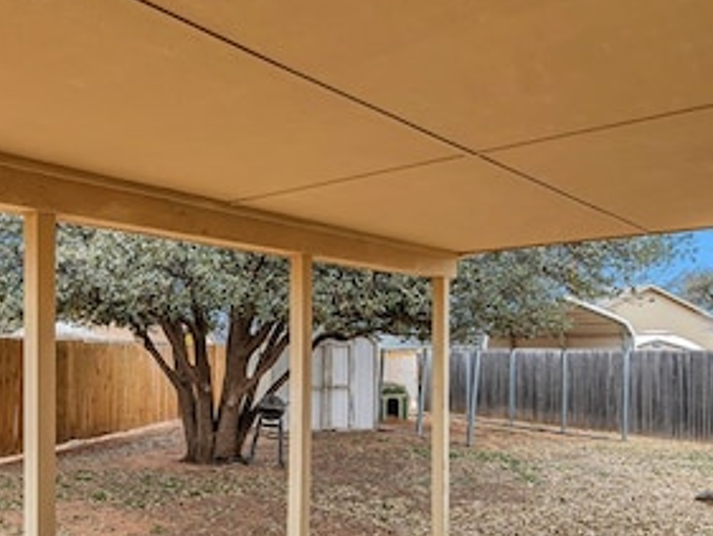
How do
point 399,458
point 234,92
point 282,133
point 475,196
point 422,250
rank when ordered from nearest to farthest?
point 234,92, point 282,133, point 475,196, point 422,250, point 399,458

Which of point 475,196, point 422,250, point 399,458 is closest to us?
point 475,196

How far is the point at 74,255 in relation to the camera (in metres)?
6.71

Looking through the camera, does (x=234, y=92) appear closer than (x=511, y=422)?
Yes

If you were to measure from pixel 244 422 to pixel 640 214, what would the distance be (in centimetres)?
622

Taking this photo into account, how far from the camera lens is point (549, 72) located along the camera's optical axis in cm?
179

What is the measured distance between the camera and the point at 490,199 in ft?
10.6

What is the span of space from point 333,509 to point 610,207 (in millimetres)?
4215

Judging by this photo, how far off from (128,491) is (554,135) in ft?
19.3

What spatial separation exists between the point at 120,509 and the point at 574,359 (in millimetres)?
8978

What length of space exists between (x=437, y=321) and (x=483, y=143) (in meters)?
2.64

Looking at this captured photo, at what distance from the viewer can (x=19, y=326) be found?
9118mm

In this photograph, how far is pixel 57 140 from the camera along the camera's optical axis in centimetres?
214

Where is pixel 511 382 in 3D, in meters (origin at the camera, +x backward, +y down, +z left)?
(-13.96, 2.14, -2.70)

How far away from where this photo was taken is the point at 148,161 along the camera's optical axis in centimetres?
242

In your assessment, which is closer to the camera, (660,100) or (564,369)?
(660,100)

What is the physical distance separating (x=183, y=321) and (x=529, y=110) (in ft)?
21.6

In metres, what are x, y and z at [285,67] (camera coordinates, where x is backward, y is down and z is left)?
(-1.66, -0.43, 0.17)

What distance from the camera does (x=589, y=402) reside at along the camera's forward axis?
506 inches

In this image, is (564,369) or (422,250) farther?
(564,369)

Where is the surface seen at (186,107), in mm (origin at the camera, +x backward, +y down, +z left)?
(-1890, -407, 447)

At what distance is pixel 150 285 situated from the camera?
6.87m

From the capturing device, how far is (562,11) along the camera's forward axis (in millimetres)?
1480
